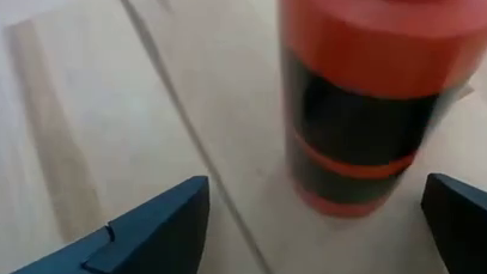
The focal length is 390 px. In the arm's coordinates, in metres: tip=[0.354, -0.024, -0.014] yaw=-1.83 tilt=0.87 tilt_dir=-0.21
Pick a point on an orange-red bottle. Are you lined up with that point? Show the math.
Orange-red bottle: pixel (389, 72)
Going straight down, the gripper lands at: (328, 195)
Gap right in the picture ≈ 0.005 m
Gap up in the picture ≈ -0.008 m (as if seen from straight overhead; perspective puts the point's pixel above the landing spot)
Picture right, in the arm's axes = (cos(yaw), sin(yaw)) = (cos(-1.83), sin(-1.83)) = (-0.256, -0.967)
Picture up, in the arm's axes = (-sin(yaw), cos(yaw)) = (0.967, -0.256)
Move = gap right · picture right + gap up · picture up = 0.005 · (-0.256, -0.967) + (-0.008) · (0.967, -0.256) = (-0.009, -0.003) m
Target = tip + move = (0.354, -0.024) + (-0.009, -0.003) = (0.345, -0.027) m
Length of the move = √((-0.009)² + (-0.003)²) = 0.009 m
Lined up (within 0.02 m)? 0.009 < 0.02, so yes
